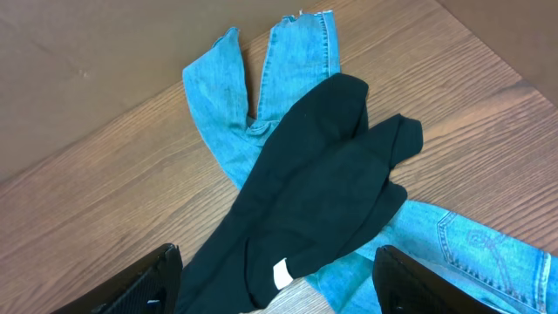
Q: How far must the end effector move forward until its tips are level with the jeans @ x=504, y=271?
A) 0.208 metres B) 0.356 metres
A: A
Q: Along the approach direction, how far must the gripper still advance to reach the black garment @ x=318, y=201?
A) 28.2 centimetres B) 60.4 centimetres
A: A
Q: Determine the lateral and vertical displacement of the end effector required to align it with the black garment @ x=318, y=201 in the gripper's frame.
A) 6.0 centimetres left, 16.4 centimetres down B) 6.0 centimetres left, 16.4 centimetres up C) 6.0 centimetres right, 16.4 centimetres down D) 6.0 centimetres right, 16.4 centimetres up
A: C
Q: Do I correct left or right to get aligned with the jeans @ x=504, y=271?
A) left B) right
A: B
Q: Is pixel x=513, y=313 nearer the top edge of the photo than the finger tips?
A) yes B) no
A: B
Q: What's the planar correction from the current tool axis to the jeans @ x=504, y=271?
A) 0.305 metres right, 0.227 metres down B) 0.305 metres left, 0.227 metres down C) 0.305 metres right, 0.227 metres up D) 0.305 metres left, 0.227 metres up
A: A
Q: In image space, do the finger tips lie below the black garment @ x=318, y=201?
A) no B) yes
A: B
